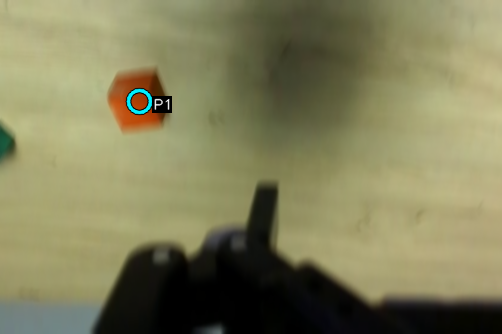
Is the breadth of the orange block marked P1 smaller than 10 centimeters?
yes
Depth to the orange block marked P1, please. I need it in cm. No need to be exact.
Depth: 39 centimeters.
